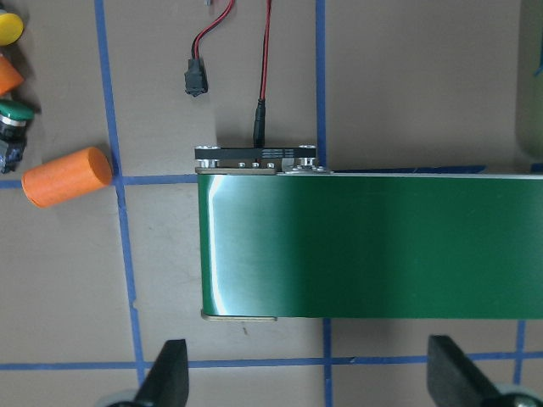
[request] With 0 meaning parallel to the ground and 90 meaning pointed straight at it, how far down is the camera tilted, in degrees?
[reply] 79 degrees
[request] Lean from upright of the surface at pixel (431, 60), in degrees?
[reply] 90 degrees
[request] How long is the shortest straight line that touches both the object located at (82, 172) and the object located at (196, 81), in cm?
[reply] 11.6 cm
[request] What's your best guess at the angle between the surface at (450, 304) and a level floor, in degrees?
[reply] 4 degrees
